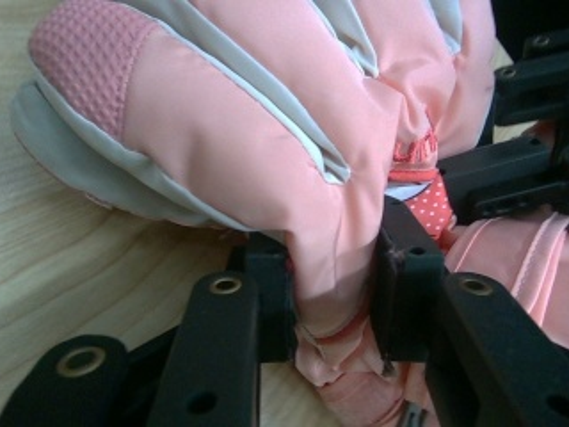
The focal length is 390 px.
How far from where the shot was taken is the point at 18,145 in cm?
10.3

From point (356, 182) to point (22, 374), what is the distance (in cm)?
8.4

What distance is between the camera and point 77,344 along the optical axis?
0.199ft

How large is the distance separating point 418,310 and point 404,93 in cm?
4.5

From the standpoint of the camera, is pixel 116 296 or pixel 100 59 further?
pixel 116 296

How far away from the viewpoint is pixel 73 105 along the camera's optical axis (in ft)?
0.216

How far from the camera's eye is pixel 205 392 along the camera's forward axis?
0.049m

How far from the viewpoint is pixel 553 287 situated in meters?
0.091

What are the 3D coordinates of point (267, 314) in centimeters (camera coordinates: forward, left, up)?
(7.9, 0.3, -2.0)

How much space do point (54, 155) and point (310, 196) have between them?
1.93 inches

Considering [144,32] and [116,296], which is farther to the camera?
[116,296]

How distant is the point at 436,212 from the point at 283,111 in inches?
1.86

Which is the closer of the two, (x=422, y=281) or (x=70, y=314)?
(x=422, y=281)

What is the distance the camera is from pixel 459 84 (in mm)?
108

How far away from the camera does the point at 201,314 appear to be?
2.53 inches

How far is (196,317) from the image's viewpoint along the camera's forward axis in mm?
63

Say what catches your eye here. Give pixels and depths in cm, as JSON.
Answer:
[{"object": "pink glove", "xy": [271, 134], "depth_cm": 7.1}]

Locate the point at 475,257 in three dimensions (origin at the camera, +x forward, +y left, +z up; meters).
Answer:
(0.088, -0.044, -0.010)
